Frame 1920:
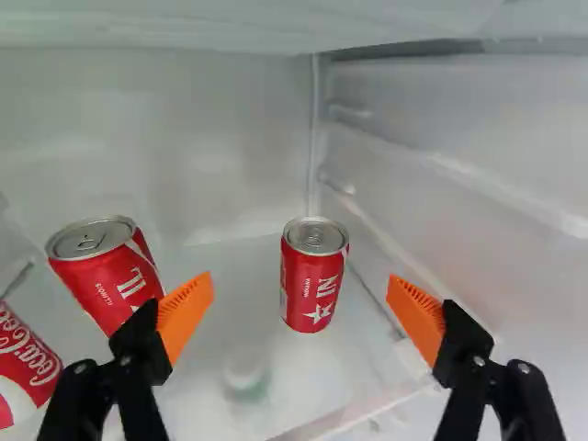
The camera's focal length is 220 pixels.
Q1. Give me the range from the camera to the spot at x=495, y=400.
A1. about 10.1 cm

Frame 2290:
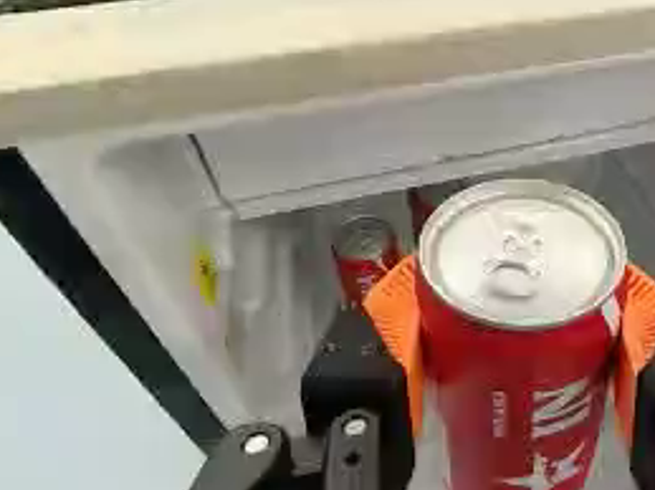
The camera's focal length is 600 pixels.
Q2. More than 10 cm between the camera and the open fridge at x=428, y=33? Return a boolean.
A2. true

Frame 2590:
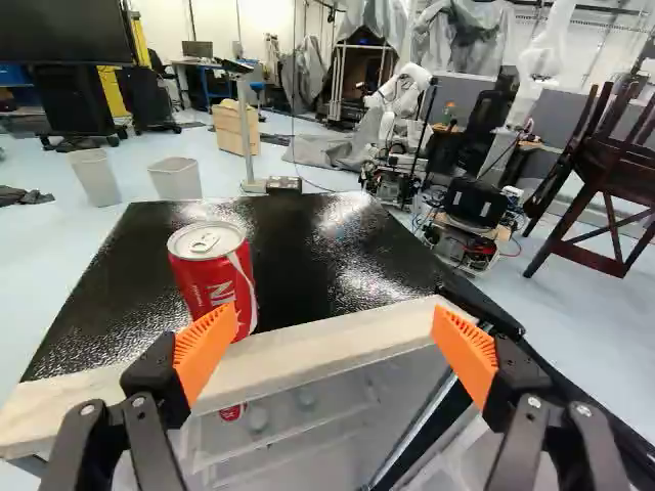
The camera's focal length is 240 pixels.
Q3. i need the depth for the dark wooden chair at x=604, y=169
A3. about 128.1 cm

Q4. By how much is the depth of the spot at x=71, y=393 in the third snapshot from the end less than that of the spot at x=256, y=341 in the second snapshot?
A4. 35.9 cm

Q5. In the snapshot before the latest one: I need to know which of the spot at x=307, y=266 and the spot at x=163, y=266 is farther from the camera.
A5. the spot at x=307, y=266

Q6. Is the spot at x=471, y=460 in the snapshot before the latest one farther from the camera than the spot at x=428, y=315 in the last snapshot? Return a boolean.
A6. false

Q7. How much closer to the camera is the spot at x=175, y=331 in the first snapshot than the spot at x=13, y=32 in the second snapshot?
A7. 12.8 cm

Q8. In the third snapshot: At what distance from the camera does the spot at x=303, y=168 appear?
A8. about 318.4 cm

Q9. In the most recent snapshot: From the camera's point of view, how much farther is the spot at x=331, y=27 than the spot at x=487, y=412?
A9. about 714.7 cm

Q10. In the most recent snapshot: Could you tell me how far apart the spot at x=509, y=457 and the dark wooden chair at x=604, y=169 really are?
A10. about 191.3 cm

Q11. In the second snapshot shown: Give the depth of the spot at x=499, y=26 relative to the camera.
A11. about 20.9 cm

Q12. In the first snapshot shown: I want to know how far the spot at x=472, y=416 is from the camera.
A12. about 7.9 cm

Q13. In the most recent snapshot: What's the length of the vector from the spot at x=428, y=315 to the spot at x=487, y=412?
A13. about 17.1 cm

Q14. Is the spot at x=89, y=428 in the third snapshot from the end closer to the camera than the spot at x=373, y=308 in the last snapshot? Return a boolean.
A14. true

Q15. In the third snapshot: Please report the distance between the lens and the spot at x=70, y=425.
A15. about 9.0 cm

